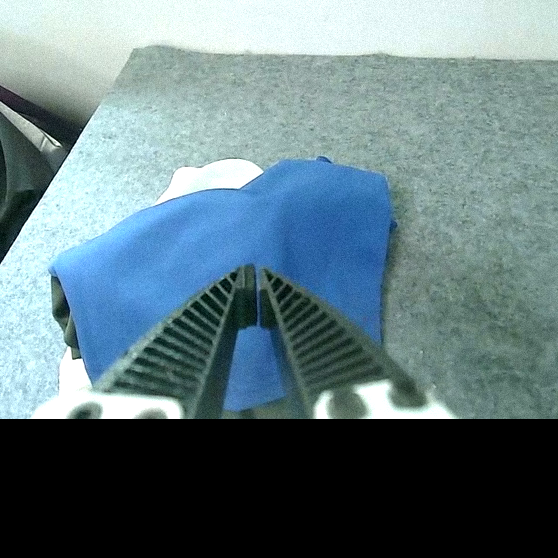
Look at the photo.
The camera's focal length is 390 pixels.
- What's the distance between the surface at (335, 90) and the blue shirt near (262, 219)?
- roughly 10.5 in
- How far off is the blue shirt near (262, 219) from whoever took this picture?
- roughly 11.5 in
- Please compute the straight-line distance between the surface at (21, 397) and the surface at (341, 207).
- roughly 13.8 in
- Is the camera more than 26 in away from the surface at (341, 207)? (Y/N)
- N
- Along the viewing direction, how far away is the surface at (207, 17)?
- roughly 21.0 in
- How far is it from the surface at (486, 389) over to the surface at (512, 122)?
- roughly 10.7 in
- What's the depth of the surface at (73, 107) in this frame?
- roughly 30.2 in
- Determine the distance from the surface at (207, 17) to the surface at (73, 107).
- roughly 15.2 in
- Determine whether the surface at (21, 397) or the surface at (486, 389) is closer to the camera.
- the surface at (486, 389)
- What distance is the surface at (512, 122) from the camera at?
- roughly 16.4 in
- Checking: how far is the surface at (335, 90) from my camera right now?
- roughly 19.3 in
